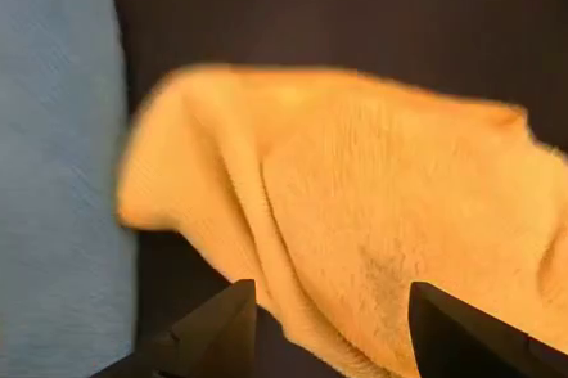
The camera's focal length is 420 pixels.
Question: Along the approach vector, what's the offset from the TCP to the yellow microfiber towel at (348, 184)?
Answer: ~3.2 cm

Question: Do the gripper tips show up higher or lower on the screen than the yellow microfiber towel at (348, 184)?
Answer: Lower

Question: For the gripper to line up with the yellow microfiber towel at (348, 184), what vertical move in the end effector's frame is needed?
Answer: Up: 2.1 cm

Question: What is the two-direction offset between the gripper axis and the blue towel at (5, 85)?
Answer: Left: 8.6 cm, up: 5.2 cm

